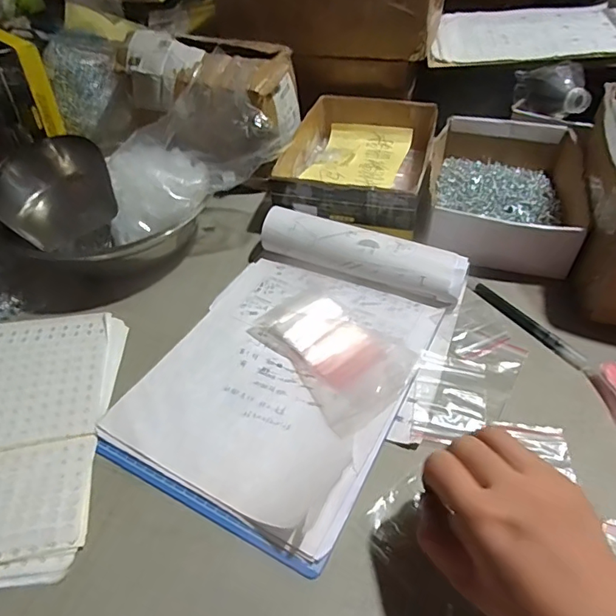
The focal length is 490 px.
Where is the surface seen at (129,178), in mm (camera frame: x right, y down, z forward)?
(-198, -144, 540)

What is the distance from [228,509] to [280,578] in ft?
0.20

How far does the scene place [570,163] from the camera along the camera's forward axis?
2.084 ft

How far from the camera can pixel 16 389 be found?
433mm

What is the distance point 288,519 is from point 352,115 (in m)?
0.60

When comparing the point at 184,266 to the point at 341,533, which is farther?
the point at 184,266

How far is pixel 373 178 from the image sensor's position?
643 mm

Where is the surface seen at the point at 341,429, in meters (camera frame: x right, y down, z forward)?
(0.028, 0.100, 0.401)

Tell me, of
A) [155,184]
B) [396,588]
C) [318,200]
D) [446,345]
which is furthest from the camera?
[318,200]

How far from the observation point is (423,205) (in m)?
0.54

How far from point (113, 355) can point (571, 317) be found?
0.46 m

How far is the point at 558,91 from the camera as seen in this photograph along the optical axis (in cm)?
69.4

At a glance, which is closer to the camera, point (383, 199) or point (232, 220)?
point (383, 199)

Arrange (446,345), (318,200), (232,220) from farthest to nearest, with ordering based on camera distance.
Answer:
(232,220) → (318,200) → (446,345)

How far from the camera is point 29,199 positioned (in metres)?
0.58

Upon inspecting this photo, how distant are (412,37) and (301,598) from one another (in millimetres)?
683

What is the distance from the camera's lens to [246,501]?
36.2cm

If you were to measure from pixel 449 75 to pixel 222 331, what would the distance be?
0.55m

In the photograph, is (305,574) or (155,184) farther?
(155,184)

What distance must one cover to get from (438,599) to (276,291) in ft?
1.03

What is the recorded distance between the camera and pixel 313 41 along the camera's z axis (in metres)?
0.68

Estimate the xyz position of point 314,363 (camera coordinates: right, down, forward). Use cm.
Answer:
(0.6, 5.0, 44.1)

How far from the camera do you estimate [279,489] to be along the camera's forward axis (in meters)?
0.37
